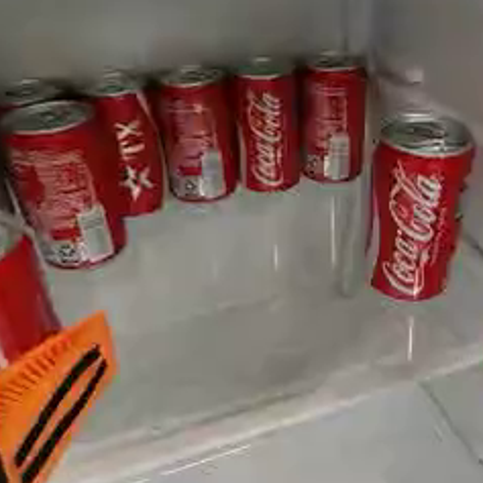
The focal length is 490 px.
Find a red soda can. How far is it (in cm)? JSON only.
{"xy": [60, 145], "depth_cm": 29.1}
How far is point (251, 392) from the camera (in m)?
0.46
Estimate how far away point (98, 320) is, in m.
0.17
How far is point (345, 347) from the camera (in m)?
0.49
